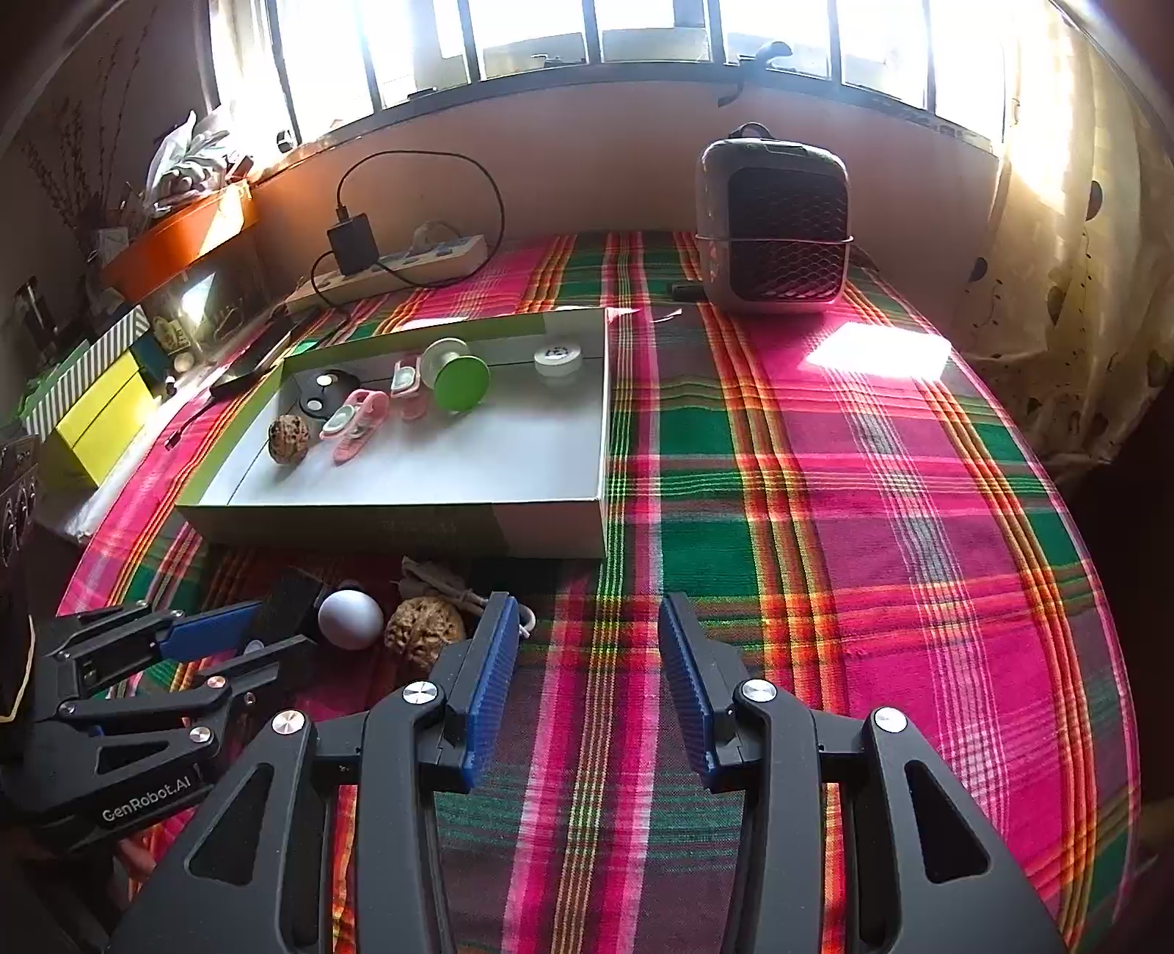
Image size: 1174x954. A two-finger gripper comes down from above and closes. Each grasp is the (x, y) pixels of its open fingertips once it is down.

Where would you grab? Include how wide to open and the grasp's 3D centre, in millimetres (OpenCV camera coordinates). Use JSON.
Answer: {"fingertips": [[316, 484], [404, 387]], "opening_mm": 89, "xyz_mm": [-132, -36, 245]}

